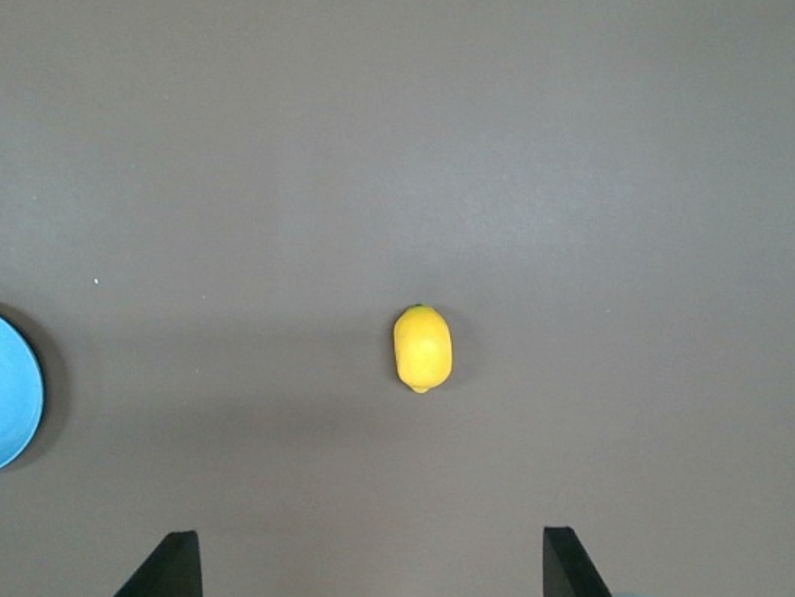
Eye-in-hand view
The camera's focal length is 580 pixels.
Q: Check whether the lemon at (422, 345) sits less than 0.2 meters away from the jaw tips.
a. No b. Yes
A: a. No
